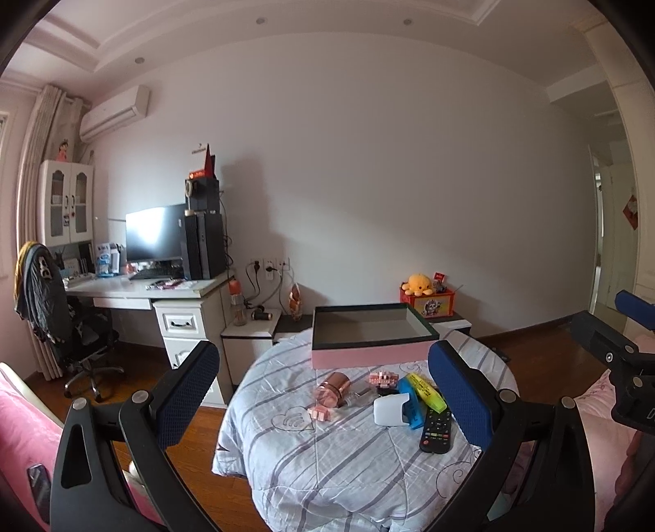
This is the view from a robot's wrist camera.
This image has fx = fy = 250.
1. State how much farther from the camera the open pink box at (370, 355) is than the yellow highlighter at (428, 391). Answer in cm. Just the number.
14.5
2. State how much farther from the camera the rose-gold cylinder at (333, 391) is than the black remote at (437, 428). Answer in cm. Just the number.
9.1
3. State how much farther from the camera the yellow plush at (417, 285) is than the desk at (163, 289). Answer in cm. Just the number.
33.7
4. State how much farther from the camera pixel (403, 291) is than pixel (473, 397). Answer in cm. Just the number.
146.9
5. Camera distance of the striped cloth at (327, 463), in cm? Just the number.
25.7
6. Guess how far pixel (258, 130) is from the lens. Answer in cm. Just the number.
147.0
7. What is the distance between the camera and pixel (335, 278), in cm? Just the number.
163.5
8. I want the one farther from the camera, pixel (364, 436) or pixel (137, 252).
pixel (137, 252)
